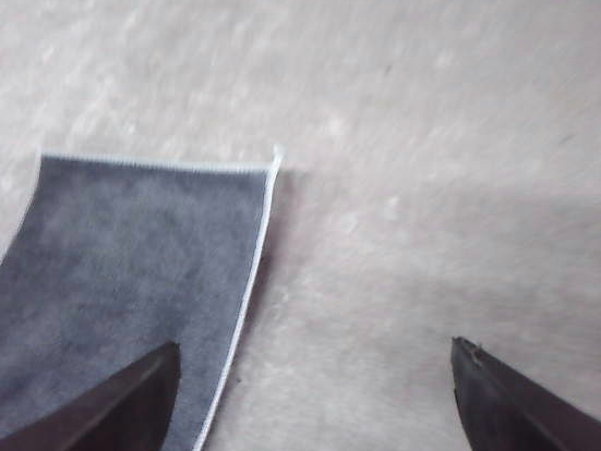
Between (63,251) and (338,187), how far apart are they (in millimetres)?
224

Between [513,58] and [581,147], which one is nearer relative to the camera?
[581,147]

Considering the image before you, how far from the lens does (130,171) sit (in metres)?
0.409

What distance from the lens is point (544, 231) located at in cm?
26.9

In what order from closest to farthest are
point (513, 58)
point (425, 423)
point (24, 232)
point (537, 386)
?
point (537, 386) → point (425, 423) → point (513, 58) → point (24, 232)

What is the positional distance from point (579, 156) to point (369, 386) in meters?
0.178

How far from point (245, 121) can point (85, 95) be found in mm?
191

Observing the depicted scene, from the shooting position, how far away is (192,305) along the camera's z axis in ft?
1.073

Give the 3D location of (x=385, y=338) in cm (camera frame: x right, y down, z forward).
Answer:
(4.7, 6.3, 27.2)

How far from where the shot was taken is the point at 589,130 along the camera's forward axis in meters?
0.287

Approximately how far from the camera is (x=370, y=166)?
329mm

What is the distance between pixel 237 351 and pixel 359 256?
3.73 inches

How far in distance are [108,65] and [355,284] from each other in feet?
1.151

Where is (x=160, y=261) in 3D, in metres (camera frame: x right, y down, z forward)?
(-0.099, 0.026, 0.354)

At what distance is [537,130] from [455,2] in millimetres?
133

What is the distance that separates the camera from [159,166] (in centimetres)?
40.0

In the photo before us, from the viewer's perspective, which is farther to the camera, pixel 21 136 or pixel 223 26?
pixel 21 136

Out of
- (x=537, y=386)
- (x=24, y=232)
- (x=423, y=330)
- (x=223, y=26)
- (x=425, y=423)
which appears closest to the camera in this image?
(x=537, y=386)

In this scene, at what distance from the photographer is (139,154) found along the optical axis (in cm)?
41.7

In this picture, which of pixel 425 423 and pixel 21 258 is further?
pixel 21 258

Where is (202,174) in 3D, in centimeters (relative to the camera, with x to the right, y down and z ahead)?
(-7.5, -3.9, 37.9)

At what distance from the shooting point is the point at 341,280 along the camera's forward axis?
29.8 cm

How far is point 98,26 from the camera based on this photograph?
1.744ft
